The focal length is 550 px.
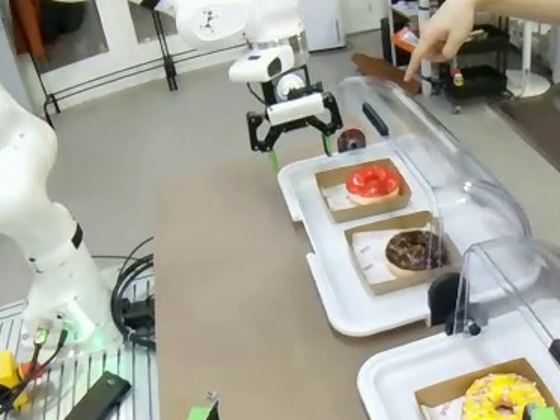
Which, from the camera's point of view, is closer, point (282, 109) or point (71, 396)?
point (282, 109)

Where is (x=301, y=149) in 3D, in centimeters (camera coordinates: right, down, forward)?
(4.4, -12.6, 113.3)

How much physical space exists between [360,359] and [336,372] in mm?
36

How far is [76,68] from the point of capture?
13.856 feet

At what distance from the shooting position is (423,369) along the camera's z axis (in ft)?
2.000

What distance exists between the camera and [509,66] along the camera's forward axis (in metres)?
3.259

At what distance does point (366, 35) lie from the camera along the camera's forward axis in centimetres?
439.0

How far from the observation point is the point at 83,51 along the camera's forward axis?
4.169m

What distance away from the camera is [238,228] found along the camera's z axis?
0.945 metres

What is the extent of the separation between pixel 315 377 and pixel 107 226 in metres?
2.214

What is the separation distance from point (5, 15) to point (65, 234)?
362.5 centimetres

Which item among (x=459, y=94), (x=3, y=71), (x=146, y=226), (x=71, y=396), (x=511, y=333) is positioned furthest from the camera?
(x=3, y=71)

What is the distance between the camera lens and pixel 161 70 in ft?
14.437

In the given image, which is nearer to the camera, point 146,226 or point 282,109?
point 282,109

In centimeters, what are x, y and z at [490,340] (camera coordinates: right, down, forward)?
(25.6, 15.8, 62.0)

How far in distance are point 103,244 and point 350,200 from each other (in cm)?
190.6

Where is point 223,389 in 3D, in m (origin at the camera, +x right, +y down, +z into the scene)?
(-0.075, 0.225, 0.666)

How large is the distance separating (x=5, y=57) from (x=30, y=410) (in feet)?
12.057

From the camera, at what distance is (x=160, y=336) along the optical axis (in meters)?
0.766

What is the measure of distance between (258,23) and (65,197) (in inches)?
101.95

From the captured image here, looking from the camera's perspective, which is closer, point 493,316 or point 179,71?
point 493,316

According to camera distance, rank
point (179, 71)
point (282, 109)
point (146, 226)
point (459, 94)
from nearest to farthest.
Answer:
point (282, 109) < point (146, 226) < point (459, 94) < point (179, 71)

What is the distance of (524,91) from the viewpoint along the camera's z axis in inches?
121.29
